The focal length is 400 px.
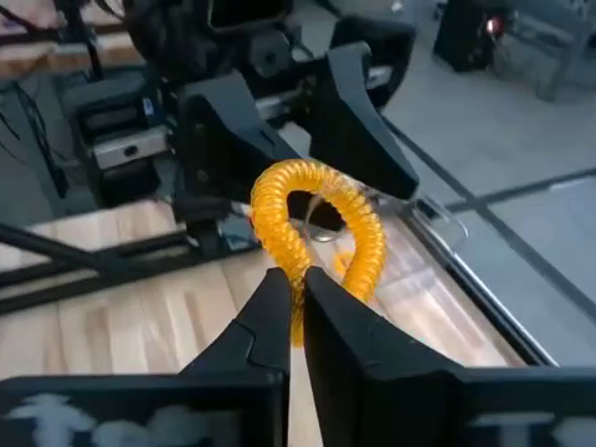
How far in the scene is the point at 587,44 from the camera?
3.353m

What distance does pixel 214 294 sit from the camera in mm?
627

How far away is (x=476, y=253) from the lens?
2.000 meters

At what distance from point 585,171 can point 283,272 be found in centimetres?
303.9

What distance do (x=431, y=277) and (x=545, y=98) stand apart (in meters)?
3.283

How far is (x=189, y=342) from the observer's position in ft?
1.851

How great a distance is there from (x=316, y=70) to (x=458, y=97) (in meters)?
3.397

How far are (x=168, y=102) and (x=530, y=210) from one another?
2.464m

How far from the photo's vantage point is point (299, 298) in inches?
3.85

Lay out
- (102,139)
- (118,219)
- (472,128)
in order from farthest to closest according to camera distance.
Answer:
(472,128) → (118,219) → (102,139)

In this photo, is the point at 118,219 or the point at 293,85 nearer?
the point at 293,85

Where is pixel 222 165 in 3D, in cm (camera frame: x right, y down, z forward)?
(-3.4, -2.6, 18.1)

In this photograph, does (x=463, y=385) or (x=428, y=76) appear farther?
(x=428, y=76)

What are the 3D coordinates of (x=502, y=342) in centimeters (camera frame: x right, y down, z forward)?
(29.4, 17.2, 61.1)

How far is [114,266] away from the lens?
0.599 metres

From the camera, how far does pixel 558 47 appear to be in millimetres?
3372

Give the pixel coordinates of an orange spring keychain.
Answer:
(312, 230)

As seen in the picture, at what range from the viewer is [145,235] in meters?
0.700
